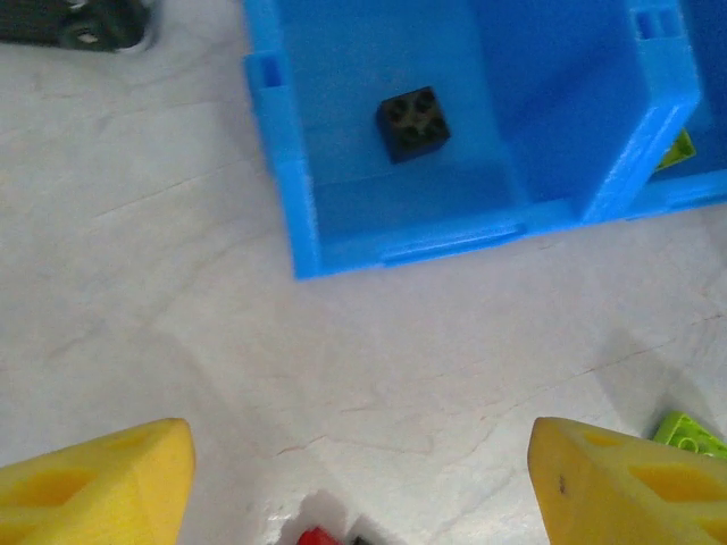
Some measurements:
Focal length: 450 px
Prompt: Based on the hand-eye camera, up or down to aim at the blue bin seen at x=566, y=97?
Response: up

Prompt: Does the blue bin seen at x=566, y=97 appear on the right-hand side relative to the gripper?
Response: yes

Prompt: how far sideways is the green lego seen at x=679, y=432 from the tool tip
Response: right by 19.5 cm

